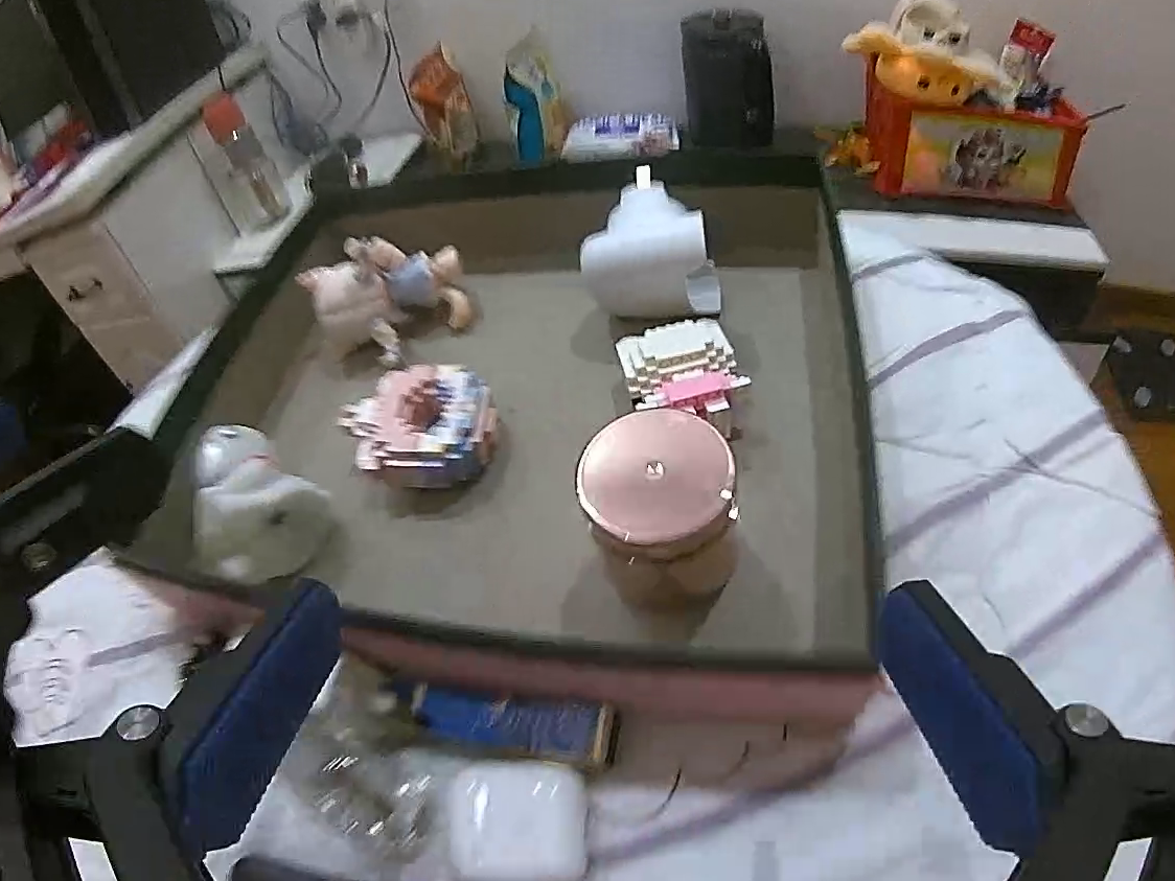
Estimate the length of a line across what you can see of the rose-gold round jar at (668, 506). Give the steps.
Physical size ~ 4.1 cm
Edge pixels: (582, 509), (734, 505)
Apparent size = sqrt((734 - 582)**2 + (509 - 505)**2) = 152 px
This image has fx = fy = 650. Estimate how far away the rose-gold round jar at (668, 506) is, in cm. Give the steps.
Distance = focal length * physical size / apparent size = 650 * 4.1 / 152 = 17.5 cm
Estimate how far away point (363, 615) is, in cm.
16.2
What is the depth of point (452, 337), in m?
0.310
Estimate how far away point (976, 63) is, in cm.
65.2
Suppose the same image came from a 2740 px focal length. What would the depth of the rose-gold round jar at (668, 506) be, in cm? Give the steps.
Distance = focal length * physical size / apparent size = 2740 * 4.1 / 152 = 73.9 cm
